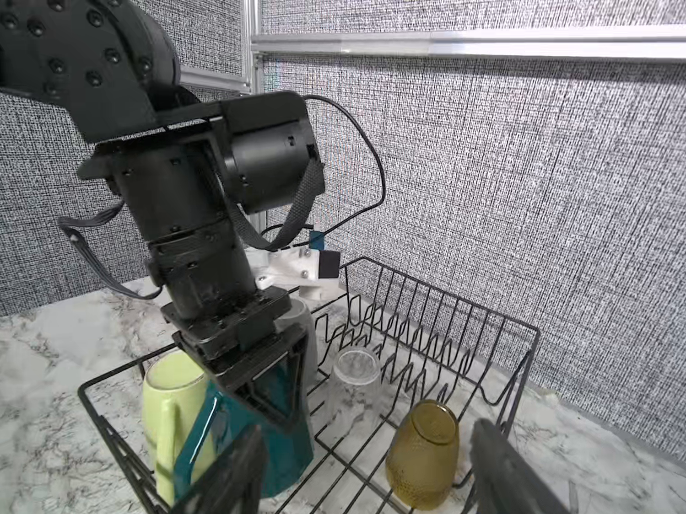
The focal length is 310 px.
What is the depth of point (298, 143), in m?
0.19
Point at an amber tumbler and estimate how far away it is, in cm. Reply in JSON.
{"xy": [422, 456], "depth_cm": 30.0}
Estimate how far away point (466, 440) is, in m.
0.42
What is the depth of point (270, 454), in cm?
22.9
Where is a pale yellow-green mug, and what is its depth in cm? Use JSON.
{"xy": [175, 382], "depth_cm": 29.3}
